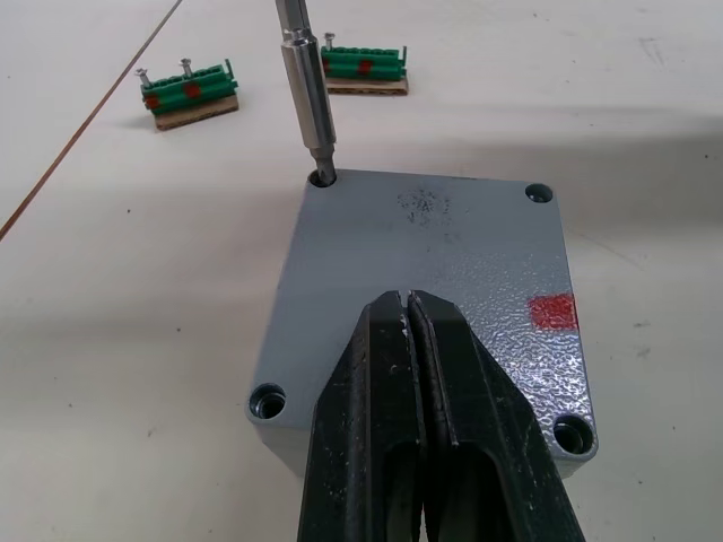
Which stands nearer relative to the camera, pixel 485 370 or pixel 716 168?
pixel 485 370

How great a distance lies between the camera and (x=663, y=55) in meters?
0.27

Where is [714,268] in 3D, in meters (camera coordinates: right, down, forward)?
(0.143, 0.000, 0.176)

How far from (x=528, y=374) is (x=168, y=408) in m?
0.11

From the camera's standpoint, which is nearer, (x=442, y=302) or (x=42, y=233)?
(x=442, y=302)

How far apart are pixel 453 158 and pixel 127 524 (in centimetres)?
19.2

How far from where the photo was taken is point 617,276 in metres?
0.17

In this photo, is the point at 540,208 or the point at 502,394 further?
the point at 540,208

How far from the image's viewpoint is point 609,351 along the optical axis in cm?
15.5

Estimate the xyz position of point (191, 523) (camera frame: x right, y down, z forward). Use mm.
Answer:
(-48, 73, 125)

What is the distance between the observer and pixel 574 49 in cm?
27.6

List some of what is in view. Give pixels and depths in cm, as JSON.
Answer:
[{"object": "grey lid", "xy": [420, 251], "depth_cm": 11.6}]

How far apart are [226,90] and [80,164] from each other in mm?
80

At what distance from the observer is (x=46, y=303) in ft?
0.56

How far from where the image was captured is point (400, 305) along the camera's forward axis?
93 millimetres

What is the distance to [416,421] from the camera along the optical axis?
6.0 centimetres

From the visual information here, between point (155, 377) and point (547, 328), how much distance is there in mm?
125

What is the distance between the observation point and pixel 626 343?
15.7 centimetres
